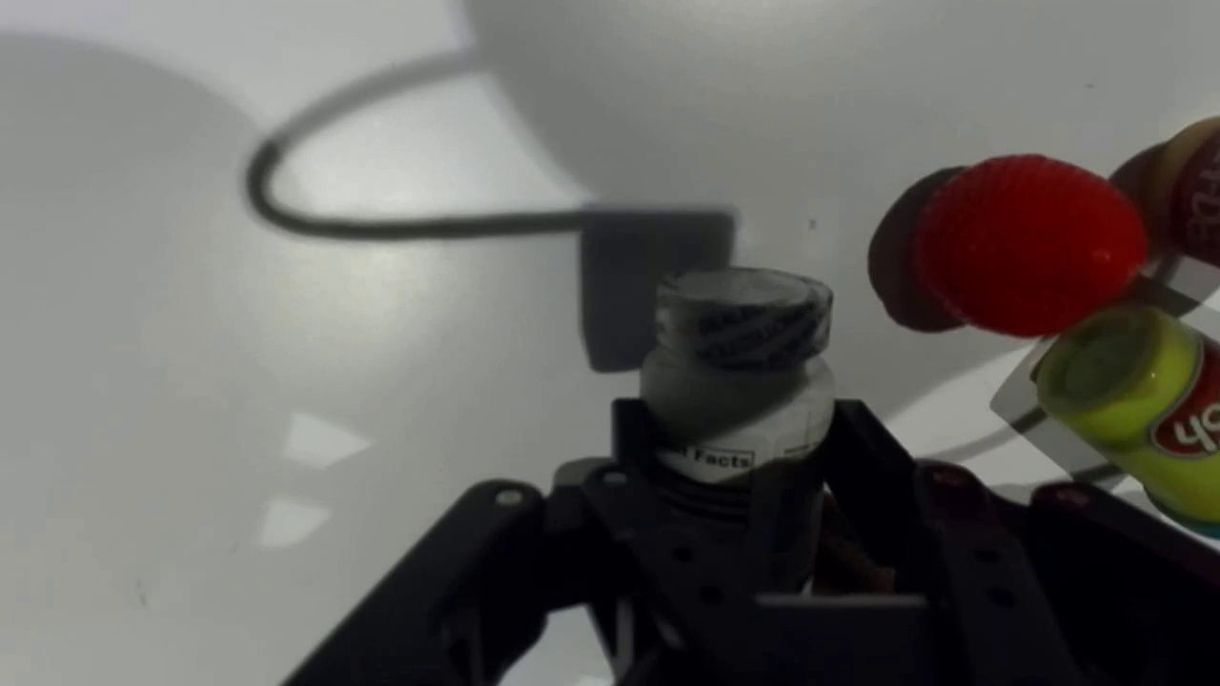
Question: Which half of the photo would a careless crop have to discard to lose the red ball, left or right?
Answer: right

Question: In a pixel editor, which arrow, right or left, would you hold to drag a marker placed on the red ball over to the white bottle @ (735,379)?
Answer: left

